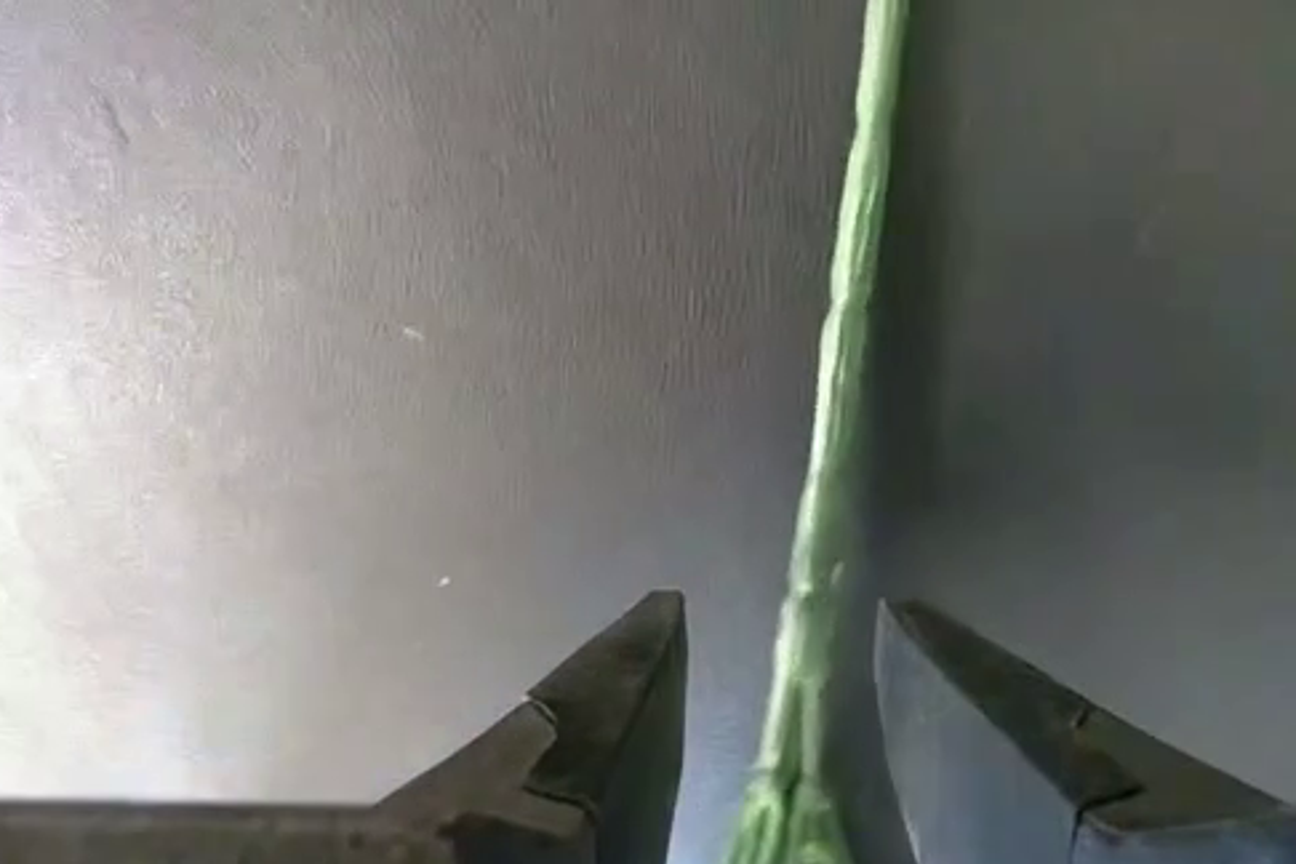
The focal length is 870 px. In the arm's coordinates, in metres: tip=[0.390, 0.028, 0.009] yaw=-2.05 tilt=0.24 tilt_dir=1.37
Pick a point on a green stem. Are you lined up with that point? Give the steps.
Green stem: at (828, 481)
Spot straight below the gripper: (806, 587)
Gap right in the picture ≈ 0.003 m
Gap up in the picture ≈ 0.016 m
Picture right, in the arm's axes = (cos(yaw), sin(yaw)) = (cos(-2.05), sin(-2.05)) = (-0.461, -0.887)
Picture up, in the arm's axes = (-sin(yaw), cos(yaw)) = (0.887, -0.461)
Move = gap right * picture right + gap up * picture up = 0.003 * (-0.461, -0.887) + 0.016 * (0.887, -0.461) = (0.013, -0.010) m
New position = tip + move = (0.390, 0.028) + (0.013, -0.010) = (0.403, 0.018) m
Distance to move = sqrt(0.013^2 + (-0.010)^2) = 0.016 m
Lined up (within 0.02 m)? 0.016 < 0.02, so yes
